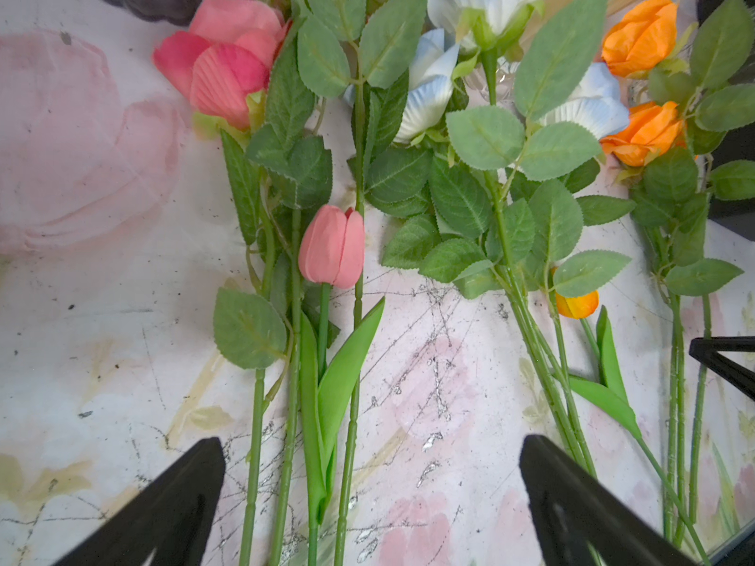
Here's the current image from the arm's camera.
> How close are the fingertips to the pink tulip @ (332, 250), distance-wise? Answer in inches. No need to be exact. Write numbers in words.
four inches
> From the wrist camera view, how far is the thin green flower stem @ (297, 213) from the fingertips? Answer in inches. No need to be exact. Write numbers in words.
five inches
